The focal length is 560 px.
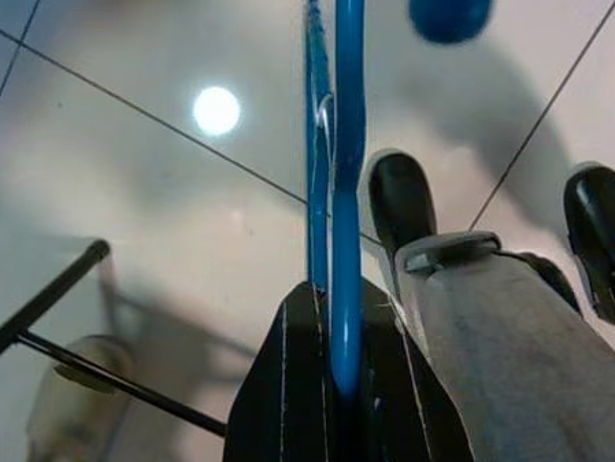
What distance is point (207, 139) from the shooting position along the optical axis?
2.250 feet

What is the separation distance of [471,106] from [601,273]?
24.6 centimetres

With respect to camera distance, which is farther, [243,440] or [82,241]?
[82,241]

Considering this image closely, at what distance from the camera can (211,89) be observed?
67.6 cm

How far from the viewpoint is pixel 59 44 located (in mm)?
675

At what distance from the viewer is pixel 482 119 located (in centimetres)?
66.7

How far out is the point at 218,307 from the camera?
28.87 inches

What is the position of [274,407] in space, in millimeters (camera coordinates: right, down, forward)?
(-4, 22, 70)

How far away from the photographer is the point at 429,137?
67.5 centimetres

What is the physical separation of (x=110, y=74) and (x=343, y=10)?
674 mm

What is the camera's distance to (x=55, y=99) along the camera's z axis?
688 millimetres

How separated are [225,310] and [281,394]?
675mm

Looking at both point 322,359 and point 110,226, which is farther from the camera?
point 110,226

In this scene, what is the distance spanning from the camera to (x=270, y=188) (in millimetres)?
695

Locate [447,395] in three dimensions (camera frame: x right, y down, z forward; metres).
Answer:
(0.018, 0.022, 0.075)

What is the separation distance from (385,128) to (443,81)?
8.5 centimetres

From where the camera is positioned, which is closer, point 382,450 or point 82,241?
point 382,450

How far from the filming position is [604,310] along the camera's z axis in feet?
2.239

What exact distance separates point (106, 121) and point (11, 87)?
0.423 feet

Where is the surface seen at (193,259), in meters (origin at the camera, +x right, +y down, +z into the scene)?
(-0.148, 0.037, 0.720)

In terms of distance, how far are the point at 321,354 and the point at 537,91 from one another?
0.664 m
